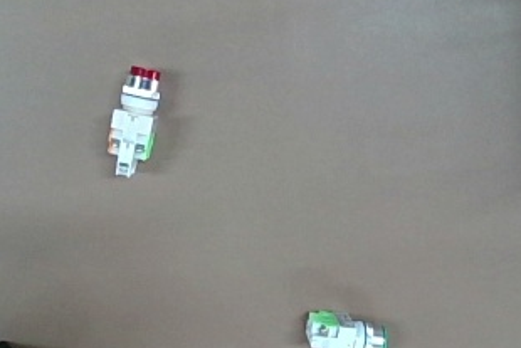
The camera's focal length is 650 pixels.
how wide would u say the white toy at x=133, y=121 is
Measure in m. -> Approximately 0.031 metres
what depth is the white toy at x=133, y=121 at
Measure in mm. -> Approximately 485 millimetres
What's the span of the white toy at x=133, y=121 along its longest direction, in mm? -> Approximately 83 millimetres
